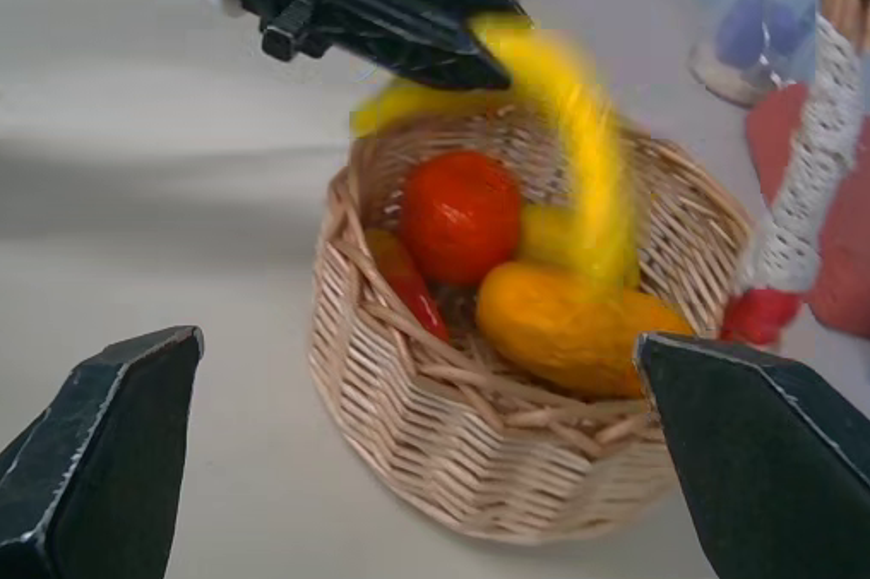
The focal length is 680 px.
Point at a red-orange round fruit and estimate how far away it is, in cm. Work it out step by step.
Location: (463, 199)
Endpoints: (459, 151), (459, 285)
Apparent size = 285 - 151 = 134 px
Real size ≈ 6.8 cm
Depth = focal length × real size / apparent size = 680 × 6.8 / 134 = 34.5 cm
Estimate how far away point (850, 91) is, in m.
0.167
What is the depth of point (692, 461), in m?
0.088
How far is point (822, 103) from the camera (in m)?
0.172
